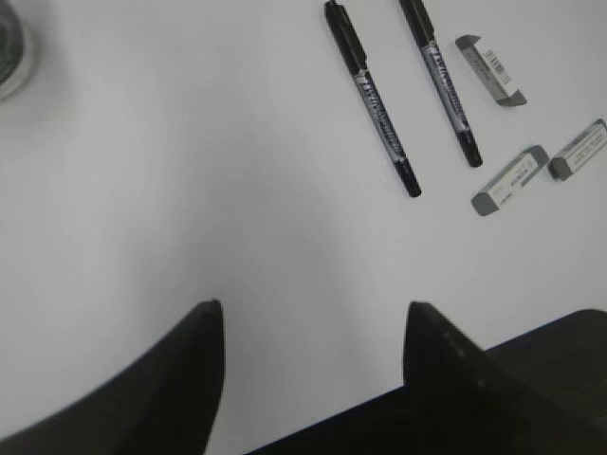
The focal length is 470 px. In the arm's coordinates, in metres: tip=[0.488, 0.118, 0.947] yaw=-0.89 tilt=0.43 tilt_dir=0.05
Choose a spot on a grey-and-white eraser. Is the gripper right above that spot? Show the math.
Grey-and-white eraser: at (481, 57)
Where the gripper would land: (236, 261)
Offset right in the image ~ 0.164 m
Offset up in the image ~ 0.136 m
Image right, in the arm's axes = (cos(yaw), sin(yaw)) = (cos(-0.89), sin(-0.89)) = (0.629, -0.777)
Image up, in the arm's axes = (-sin(yaw), cos(yaw)) = (0.777, 0.629)
Move = offset right * image right + offset up * image up = 0.164 * (0.629, -0.777) + 0.136 * (0.777, 0.629) = (0.209, -0.042) m
Target = tip + move = (0.488, 0.118) + (0.209, -0.042) = (0.697, 0.076) m
Length of the move = sqrt(0.209**2 + (-0.042)**2) = 0.213 m
Lined up (within 0.02 m)? 0.213 >= 0.02, so no
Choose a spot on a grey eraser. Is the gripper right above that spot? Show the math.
Grey eraser: at (498, 191)
Where the gripper would land: (236, 261)
Offset right in the image ~ 0.183 m
Offset up in the image ~ 0.045 m
Image right, in the arm's axes = (cos(yaw), sin(yaw)) = (cos(-0.89), sin(-0.89)) = (0.629, -0.777)
Image up, in the arm's axes = (-sin(yaw), cos(yaw)) = (0.777, 0.629)
Move = offset right * image right + offset up * image up = 0.183 * (0.629, -0.777) + 0.045 * (0.777, 0.629) = (0.150, -0.114) m
Target = tip + move = (0.488, 0.118) + (0.150, -0.114) = (0.638, 0.004) m
Length of the move = sqrt(0.150**2 + (-0.114)**2) = 0.188 m
Lined up (within 0.02 m)? 0.188 >= 0.02, so no
